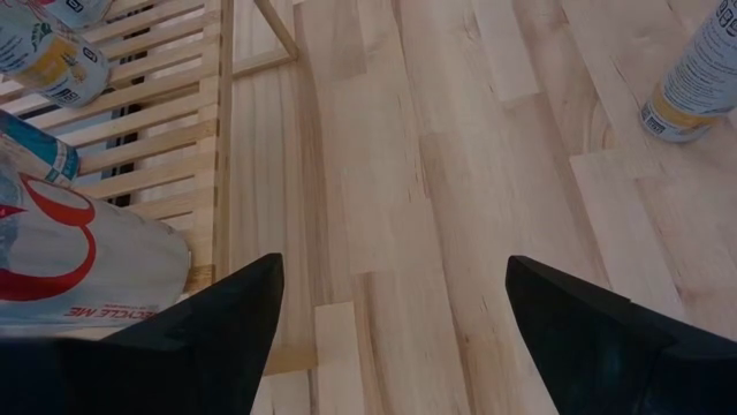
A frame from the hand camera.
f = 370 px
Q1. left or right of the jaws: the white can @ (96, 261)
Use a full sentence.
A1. To center on the white can @ (96, 261), the arm must translate left.

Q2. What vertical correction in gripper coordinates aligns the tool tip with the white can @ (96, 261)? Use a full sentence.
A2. For the arm to point straight at the white can @ (96, 261), its up/down shift in gripper coordinates is 22mm down.

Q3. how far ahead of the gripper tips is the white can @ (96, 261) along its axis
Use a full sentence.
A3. Only counting the approach direction, the white can @ (96, 261) is forward of the fingertip plane by 50mm.

